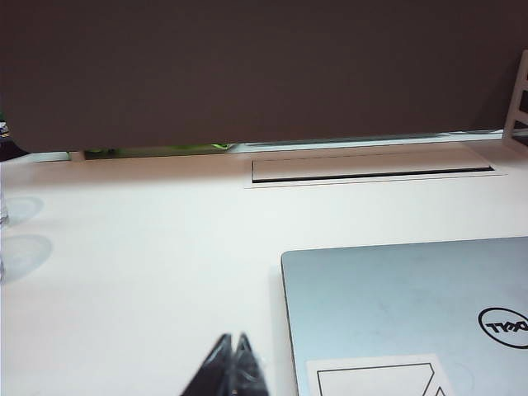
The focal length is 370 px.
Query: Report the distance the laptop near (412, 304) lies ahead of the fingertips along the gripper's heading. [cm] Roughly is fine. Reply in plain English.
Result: To be level with the laptop near (412, 304), the gripper must still advance 16 centimetres.
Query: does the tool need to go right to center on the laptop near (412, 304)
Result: yes
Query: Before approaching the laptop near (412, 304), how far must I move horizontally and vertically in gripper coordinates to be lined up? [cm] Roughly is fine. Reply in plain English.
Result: To line the gripper up with the laptop near (412, 304) in its own frame, it should move 12 centimetres to the right and 14 centimetres down.
